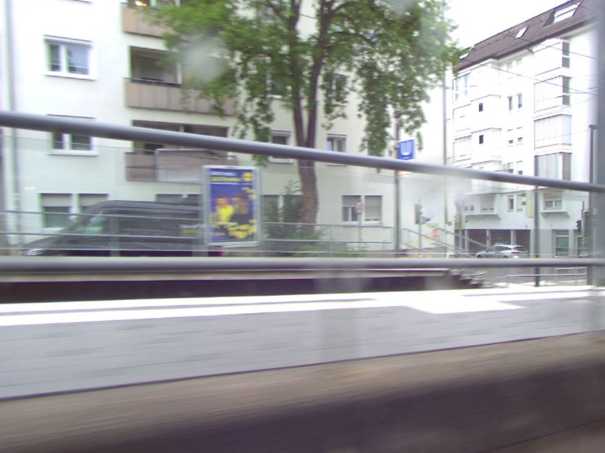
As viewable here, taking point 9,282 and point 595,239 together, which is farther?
point 9,282

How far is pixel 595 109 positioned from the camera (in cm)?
300

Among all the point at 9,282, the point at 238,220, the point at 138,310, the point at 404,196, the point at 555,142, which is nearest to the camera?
the point at 138,310

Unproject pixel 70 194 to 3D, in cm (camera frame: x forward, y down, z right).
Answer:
(1941, -113, -865)

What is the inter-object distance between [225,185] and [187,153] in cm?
981

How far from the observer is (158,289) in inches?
412

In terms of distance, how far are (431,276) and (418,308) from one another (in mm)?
10363

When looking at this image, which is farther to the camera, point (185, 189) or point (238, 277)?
point (185, 189)

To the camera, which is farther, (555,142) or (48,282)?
(555,142)

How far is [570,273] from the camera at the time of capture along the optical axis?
18486 millimetres

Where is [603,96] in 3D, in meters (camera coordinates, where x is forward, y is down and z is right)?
(2.99, -0.77, 1.86)

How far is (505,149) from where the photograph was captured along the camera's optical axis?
4199 cm

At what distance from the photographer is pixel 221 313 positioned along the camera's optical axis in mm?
3303

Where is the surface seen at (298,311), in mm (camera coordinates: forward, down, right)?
(3487, 572, -23)

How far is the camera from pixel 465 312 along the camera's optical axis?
349 centimetres

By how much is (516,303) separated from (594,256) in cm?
116

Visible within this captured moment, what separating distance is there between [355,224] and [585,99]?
55.6ft

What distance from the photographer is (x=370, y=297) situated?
4.04 meters

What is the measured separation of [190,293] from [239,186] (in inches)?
120

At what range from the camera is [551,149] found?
36355 mm

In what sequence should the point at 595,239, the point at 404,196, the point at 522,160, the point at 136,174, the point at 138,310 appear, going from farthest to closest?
the point at 522,160 → the point at 404,196 → the point at 136,174 → the point at 138,310 → the point at 595,239

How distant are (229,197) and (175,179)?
923cm

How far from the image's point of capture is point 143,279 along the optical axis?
10.3m
